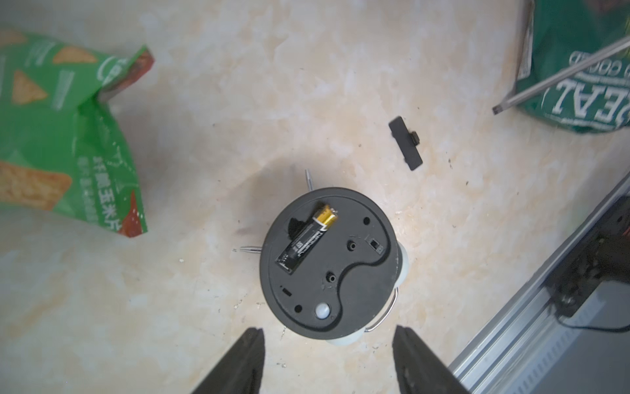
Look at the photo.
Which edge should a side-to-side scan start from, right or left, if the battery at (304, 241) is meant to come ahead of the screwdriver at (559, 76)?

Left

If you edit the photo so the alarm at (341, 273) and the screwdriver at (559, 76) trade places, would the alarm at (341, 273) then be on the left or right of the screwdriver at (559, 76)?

Right

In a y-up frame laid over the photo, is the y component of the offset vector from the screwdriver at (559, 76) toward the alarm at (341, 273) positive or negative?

Negative

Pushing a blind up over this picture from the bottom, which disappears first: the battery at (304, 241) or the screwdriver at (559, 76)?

The battery

